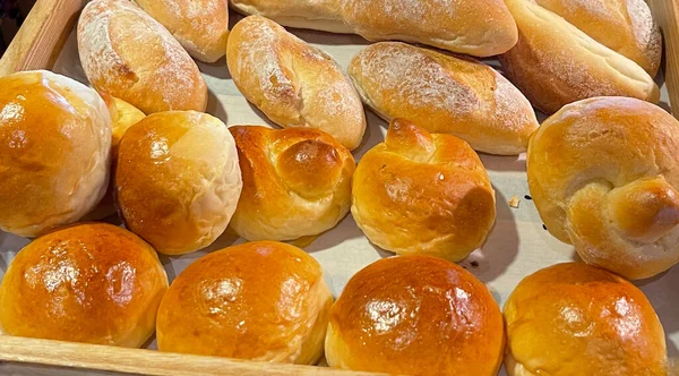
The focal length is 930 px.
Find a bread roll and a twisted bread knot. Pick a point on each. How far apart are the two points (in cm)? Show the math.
Bread roll: at (444, 96), depth ~ 59.5 cm
Twisted bread knot: at (290, 182), depth ~ 55.7 cm
Difference across the image ~ 11.1 cm
Depth difference = 59.5 - 55.7 = 3.8 cm
Distance = sqrt(difference across the image**2 + depth difference**2) = sqrt(11.1**2 + 3.8**2) = 11.7 cm
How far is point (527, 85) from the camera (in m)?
0.627
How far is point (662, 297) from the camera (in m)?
0.545
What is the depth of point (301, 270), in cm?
50.7
